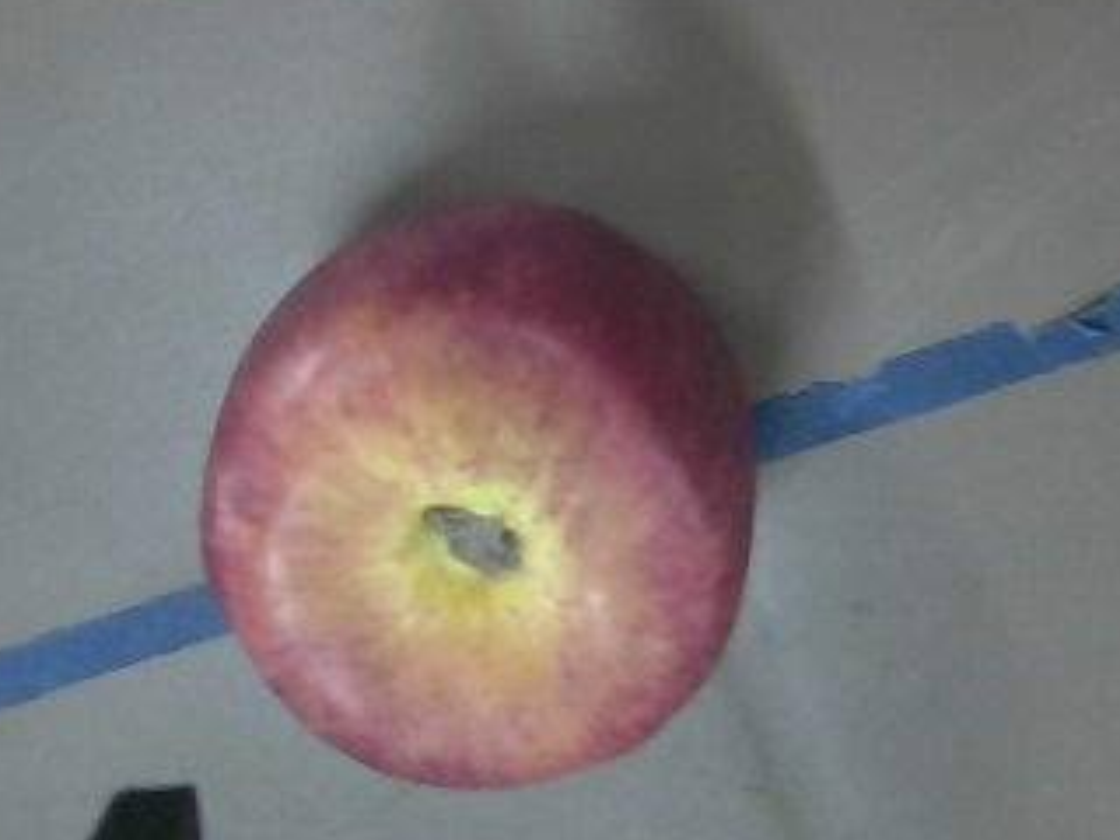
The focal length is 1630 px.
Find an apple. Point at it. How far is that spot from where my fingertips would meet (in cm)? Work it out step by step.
Where the fingertips would meet: at (687, 822), depth: about 16.0 cm
Apple: at (477, 484), depth: about 19.4 cm
Ahead = object depth - fingertip depth = 19.4 - 16.0 = 3.4 cm
Right of the fingertips: about -2.2 cm
Down from the fingertips: about -2.8 cm
Distance = sqrt(ahead^2 + right^2 + down^2) = sqrt(3.4^2 + (-2.2)^2 + (-2.8)^2) = 4.9 cm
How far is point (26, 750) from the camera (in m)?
0.280
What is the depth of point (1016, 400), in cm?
24.4
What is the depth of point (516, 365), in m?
0.192
